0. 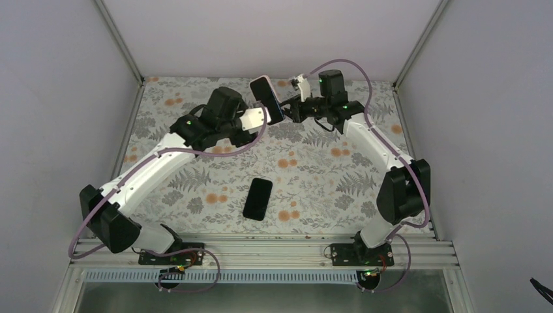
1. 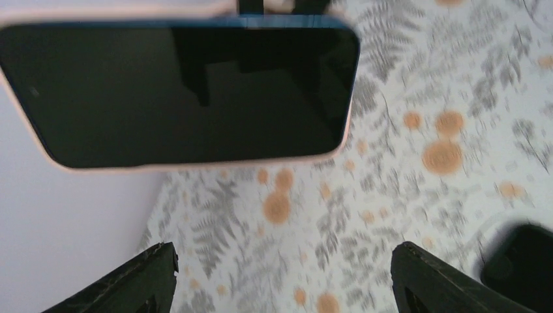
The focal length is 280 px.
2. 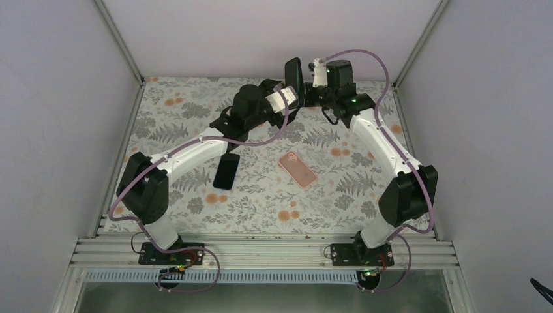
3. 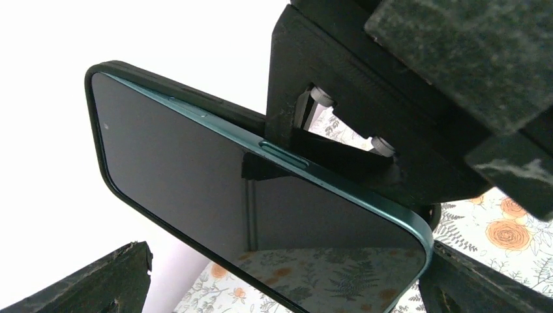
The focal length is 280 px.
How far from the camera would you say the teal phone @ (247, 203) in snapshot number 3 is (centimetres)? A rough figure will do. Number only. 10
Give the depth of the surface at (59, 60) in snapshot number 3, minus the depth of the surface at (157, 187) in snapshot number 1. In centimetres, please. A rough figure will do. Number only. -25
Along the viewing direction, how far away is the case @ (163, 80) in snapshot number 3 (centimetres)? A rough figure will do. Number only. 11
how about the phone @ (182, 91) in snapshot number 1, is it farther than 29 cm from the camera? no
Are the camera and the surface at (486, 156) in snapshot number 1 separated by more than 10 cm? yes
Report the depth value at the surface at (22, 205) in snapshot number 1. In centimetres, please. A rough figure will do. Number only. 39
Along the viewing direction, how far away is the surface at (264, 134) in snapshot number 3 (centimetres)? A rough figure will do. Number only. 10
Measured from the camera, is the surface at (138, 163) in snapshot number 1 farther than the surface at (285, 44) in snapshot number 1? yes
